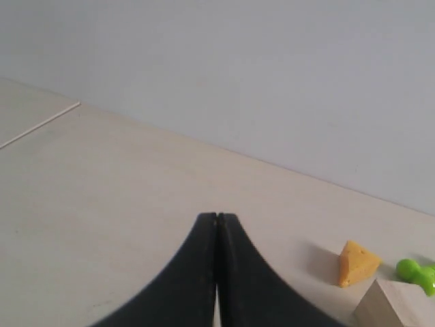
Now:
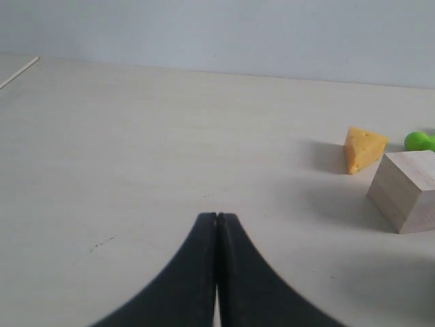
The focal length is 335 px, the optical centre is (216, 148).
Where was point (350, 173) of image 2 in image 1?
[340, 285]
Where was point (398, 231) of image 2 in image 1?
out of view
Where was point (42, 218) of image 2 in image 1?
[51, 266]
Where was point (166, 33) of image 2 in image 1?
[199, 108]
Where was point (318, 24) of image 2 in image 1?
[334, 133]
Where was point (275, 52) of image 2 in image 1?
[291, 148]
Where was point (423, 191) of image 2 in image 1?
[405, 326]
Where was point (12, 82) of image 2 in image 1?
[52, 122]
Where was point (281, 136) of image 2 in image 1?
[283, 232]
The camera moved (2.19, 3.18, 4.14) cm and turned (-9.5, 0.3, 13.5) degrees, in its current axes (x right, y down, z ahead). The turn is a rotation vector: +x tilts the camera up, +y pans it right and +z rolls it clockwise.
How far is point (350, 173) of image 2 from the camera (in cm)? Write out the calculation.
Match in image 1: (340, 285)
Lens distortion: small
Without the rotation = (340, 285) rotated by (9.5, -0.3, -13.5) degrees = (354, 194)
Shift in y = 194 − 173 = 21 px
Pixels from centre = 194 − 148 = 46 px
Depth = (focal length × move down − pixels from centre × move ahead) / shift = (335 × 3.18 − 46 × 4.14) / 21 = (1065.3 − 190.44) / 21 = 874.86 / 21 = 41.7 cm
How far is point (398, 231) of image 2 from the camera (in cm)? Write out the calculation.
Match in image 1: out of view, so can't triangulate
Depth by eye ≈ 34.8 cm
